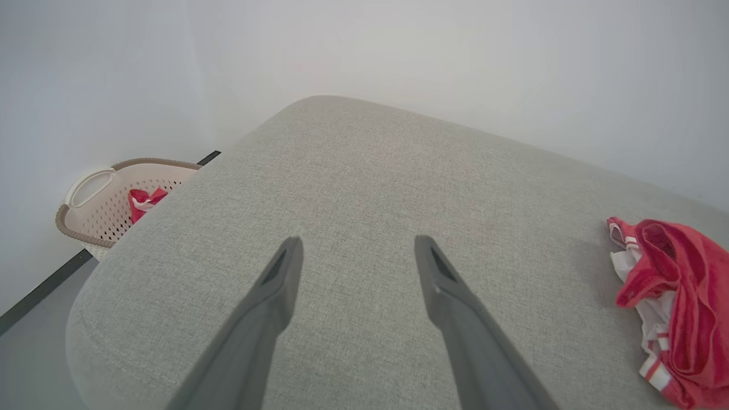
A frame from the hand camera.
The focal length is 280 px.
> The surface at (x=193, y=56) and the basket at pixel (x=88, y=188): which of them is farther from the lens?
the surface at (x=193, y=56)
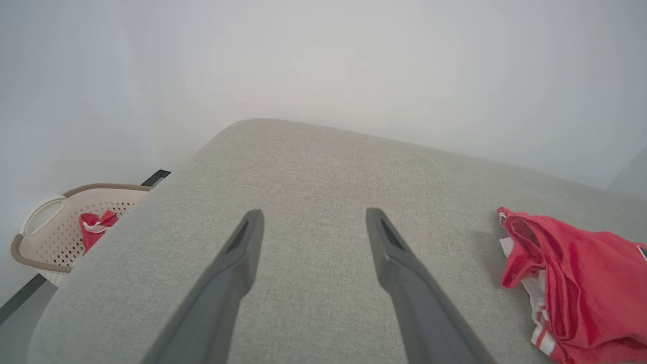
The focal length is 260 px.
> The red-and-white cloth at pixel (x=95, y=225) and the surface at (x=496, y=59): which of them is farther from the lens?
the red-and-white cloth at pixel (x=95, y=225)
